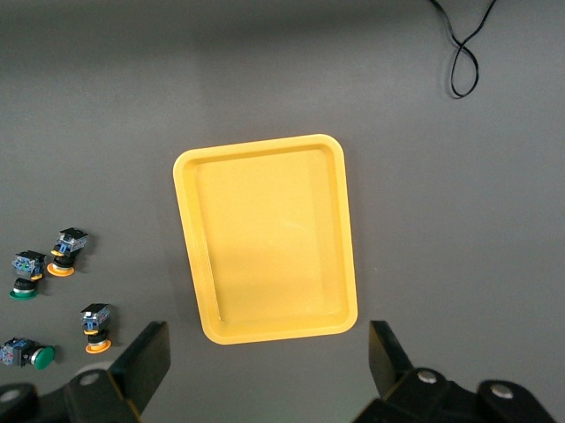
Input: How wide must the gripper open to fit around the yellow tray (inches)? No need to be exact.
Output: 10 inches
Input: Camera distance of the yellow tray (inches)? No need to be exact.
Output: 22 inches
